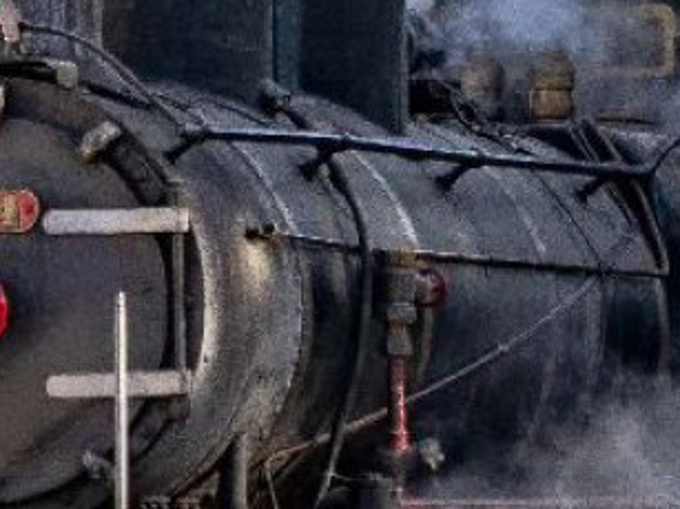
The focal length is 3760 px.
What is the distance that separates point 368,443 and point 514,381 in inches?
27.9

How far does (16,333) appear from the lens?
460 inches

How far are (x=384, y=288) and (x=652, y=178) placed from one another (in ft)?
6.28

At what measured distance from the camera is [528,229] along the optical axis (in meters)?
13.1

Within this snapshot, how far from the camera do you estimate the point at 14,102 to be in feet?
38.7

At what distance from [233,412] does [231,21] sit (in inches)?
61.7

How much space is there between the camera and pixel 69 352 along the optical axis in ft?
38.1

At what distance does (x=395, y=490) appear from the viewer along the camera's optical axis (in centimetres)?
1218

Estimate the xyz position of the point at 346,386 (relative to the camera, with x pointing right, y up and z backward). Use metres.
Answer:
(0.02, -0.43, -12.21)

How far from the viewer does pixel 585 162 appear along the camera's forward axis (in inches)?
540

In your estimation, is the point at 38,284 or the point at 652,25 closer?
the point at 38,284

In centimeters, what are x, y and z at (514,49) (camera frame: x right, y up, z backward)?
(67, 79, -1459)

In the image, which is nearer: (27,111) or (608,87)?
(27,111)

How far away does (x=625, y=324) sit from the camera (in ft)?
44.6

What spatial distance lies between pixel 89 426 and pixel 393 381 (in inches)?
47.4

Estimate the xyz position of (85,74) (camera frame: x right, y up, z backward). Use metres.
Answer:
(-0.81, 0.57, -11.94)

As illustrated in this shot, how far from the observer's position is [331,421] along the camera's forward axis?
12.2 meters

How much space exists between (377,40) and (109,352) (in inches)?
80.2

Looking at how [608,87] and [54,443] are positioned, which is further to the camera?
[608,87]

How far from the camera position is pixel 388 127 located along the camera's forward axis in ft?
42.8

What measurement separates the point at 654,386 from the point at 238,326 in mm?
2650
